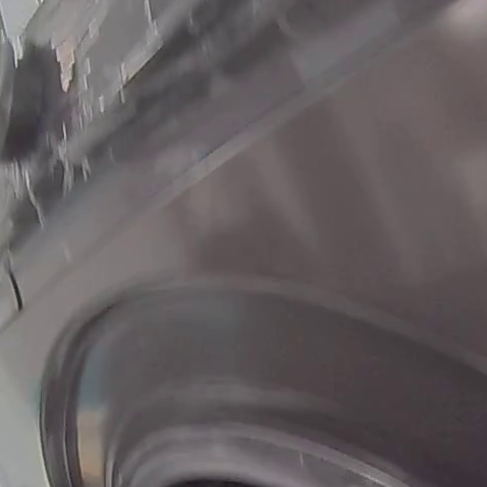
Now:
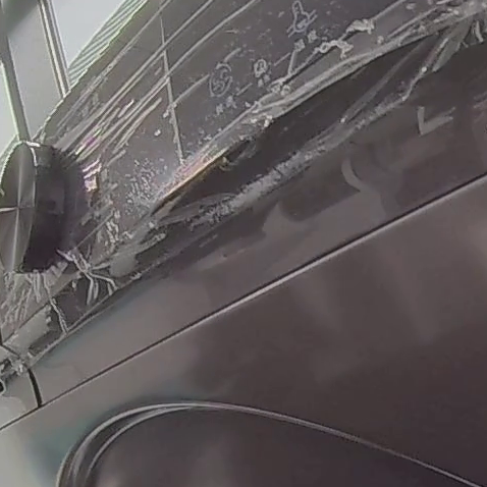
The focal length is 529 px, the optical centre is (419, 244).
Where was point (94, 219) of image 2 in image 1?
[70, 102]
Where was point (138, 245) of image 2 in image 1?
[111, 120]
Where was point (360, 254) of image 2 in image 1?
[318, 104]
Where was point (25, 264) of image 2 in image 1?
[4, 155]
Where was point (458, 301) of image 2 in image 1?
[412, 142]
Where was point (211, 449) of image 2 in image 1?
[190, 330]
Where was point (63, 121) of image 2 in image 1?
[43, 16]
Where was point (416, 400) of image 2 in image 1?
[373, 251]
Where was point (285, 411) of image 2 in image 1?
[251, 276]
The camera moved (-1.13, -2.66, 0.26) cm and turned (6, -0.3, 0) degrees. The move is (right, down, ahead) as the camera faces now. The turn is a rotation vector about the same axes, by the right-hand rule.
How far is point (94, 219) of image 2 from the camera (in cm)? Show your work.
Match in image 1: (70, 102)
Lens distortion: too large to triangulate
Depth ~ 18.6 cm
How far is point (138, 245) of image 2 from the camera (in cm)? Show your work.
Match in image 1: (111, 120)
Lens distortion: too large to triangulate
Depth ~ 17.4 cm
